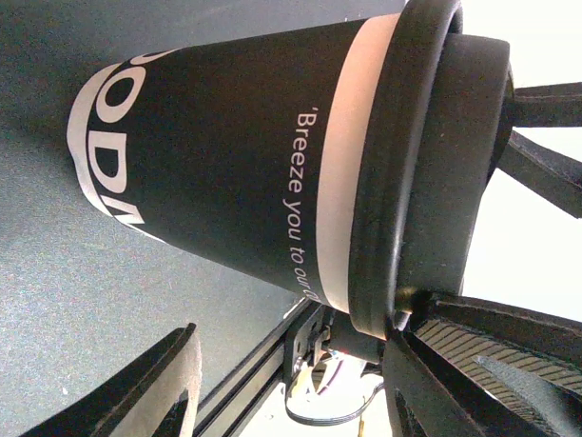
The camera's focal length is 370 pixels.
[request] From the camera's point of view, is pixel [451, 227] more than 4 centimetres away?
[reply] yes
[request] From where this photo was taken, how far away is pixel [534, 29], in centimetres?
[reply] 52.4 centimetres
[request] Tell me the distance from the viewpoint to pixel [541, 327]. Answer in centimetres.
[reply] 7.0 centimetres
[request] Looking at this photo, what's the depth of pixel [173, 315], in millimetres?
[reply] 179 millimetres
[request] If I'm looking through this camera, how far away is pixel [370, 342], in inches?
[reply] 14.4 inches
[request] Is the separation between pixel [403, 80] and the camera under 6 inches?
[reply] yes
